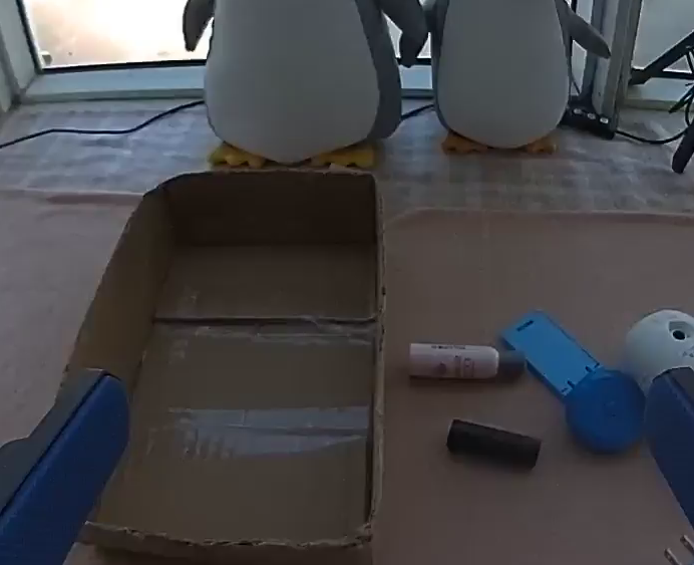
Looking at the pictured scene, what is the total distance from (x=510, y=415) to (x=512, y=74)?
0.284 meters

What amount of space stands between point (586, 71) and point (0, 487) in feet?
1.988

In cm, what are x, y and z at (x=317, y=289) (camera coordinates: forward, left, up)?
(42.7, 2.0, -0.5)

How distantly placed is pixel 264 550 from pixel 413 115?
453mm

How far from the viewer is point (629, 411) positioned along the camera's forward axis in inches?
12.81

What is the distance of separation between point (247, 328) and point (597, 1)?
1.394 ft

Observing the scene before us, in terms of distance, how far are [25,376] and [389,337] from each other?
0.840 feet

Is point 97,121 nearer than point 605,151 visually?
No

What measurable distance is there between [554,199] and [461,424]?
0.237 meters

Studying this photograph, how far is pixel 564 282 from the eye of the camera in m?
0.421

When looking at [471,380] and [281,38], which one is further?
[281,38]

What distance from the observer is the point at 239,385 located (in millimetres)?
377

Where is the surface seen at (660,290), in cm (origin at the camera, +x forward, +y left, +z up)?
(40.6, -22.4, -1.1)

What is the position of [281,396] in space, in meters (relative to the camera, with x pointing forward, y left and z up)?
(0.370, 0.040, -0.070)

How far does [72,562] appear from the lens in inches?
11.79

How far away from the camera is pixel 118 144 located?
594 millimetres

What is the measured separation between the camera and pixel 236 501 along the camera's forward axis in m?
0.323

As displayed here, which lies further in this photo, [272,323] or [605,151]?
[605,151]

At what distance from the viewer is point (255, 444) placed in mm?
347

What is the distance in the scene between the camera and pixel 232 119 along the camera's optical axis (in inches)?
20.52

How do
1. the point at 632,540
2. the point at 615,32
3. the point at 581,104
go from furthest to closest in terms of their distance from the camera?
the point at 581,104 → the point at 615,32 → the point at 632,540

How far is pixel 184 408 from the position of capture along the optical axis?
1.202 feet

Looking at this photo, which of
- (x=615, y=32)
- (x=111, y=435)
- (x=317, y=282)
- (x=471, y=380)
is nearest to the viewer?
(x=111, y=435)
